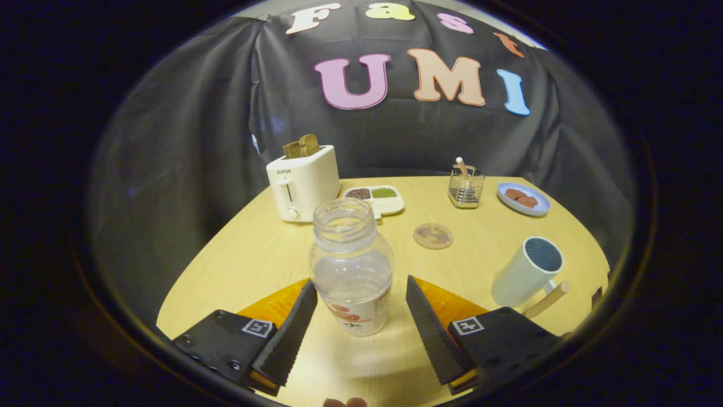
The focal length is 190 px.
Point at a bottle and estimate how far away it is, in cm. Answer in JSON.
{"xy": [350, 256], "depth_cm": 10.9}
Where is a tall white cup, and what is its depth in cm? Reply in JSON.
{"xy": [510, 284], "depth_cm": 17.4}
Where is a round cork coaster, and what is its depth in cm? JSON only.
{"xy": [432, 235], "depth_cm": 35.7}
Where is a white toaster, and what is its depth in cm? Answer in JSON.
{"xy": [305, 182], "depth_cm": 36.6}
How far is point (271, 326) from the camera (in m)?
0.064
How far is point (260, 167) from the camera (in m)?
0.692
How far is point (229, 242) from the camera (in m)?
0.367
